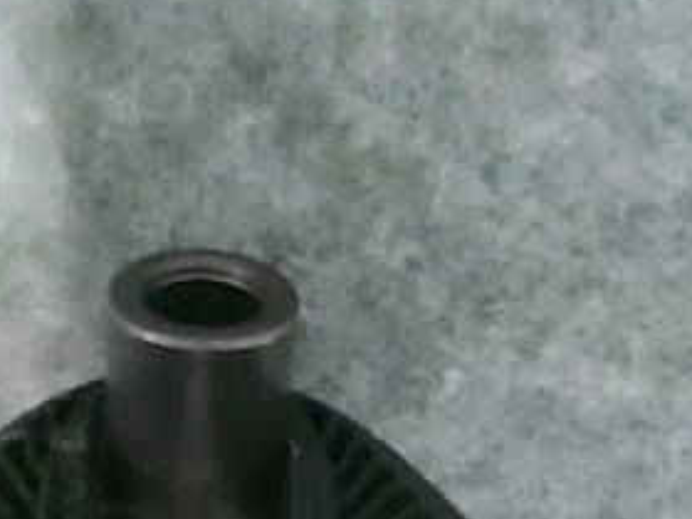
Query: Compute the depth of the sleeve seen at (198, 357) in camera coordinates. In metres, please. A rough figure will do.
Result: It's roughly 0.10 metres from the lens.
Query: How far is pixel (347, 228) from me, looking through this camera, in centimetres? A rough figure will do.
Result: About 13 centimetres from the camera.
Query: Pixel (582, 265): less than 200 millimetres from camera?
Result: yes
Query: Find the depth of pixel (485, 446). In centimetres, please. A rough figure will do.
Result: Close to 13 centimetres.
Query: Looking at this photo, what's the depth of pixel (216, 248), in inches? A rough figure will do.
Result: Somewhere near 5 inches.
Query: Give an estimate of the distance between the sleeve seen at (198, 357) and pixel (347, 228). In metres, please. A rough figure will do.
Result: Approximately 0.03 metres.
